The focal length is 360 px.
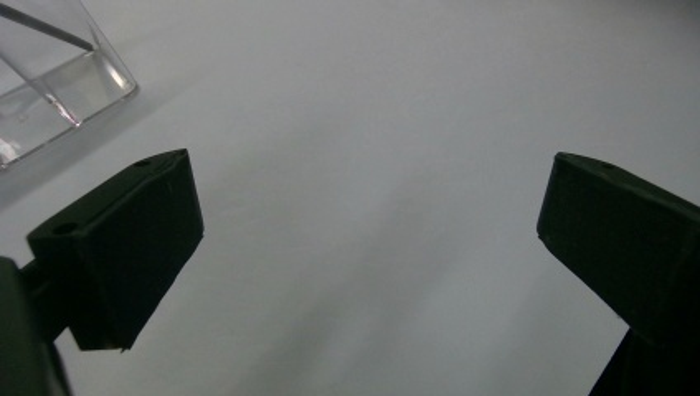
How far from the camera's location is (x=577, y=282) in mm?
165

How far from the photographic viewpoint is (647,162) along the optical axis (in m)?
0.195

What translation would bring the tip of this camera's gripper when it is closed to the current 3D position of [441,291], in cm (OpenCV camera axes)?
(3.7, 4.7, 5.7)

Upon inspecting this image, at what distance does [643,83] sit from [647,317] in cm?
22.5

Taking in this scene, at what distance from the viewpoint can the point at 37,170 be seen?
0.197 meters

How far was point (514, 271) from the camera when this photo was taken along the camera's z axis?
169 millimetres

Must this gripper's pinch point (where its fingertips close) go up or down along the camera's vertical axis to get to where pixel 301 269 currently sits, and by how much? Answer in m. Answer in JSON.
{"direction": "down", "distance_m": 0.039}

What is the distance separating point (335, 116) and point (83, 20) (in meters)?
0.155

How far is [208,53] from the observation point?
0.240m

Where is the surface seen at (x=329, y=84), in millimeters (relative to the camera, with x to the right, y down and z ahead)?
(-13, -71, 225)

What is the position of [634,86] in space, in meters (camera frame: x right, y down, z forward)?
(0.177, -0.069, 0.221)

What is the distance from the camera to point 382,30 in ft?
0.814

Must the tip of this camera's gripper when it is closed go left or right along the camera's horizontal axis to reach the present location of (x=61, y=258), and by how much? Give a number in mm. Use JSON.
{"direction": "left", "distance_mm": 51}

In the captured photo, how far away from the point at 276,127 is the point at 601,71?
0.208 m

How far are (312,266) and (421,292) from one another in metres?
0.052

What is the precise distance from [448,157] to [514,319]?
0.290 ft

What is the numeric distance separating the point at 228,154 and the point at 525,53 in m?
0.201

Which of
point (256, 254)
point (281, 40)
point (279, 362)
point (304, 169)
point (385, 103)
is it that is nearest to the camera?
point (279, 362)

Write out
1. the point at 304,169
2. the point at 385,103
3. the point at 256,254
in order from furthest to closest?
the point at 385,103 > the point at 304,169 > the point at 256,254

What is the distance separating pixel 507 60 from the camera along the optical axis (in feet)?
0.764

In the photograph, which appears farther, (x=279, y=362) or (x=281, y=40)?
(x=281, y=40)

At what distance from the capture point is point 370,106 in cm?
21.7

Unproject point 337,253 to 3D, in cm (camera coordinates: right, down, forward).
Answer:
(-0.6, 2.7, 17.4)

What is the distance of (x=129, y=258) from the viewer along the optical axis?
6.6 cm

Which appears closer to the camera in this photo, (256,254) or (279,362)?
(279,362)

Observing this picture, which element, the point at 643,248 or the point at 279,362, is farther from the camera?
the point at 279,362

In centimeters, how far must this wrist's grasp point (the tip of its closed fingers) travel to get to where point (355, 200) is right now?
8.0
